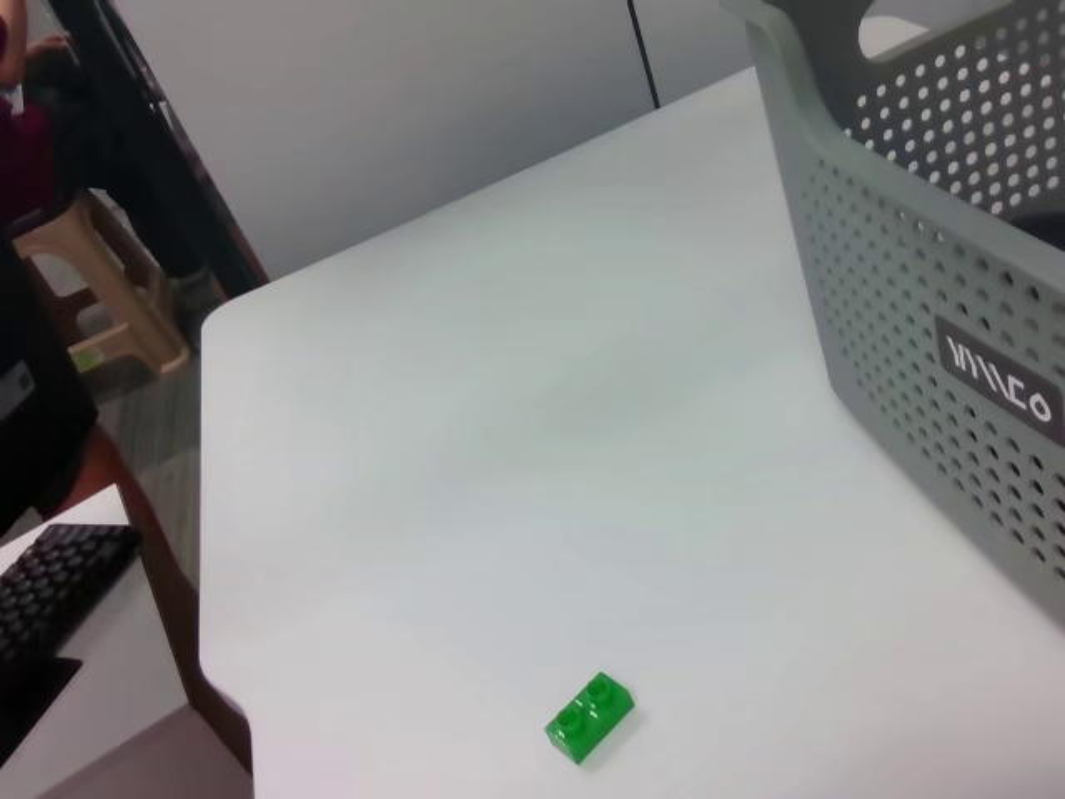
The block seen at [591, 716] length? Use cm. Answer: 3.4 cm
Ignore everything else; how wide is the block seen at [591, 716]? Use cm. Answer: 1.9 cm
If I'm looking through this camera, how far away is the block seen at [591, 716]? Use cm. Answer: 37.6 cm
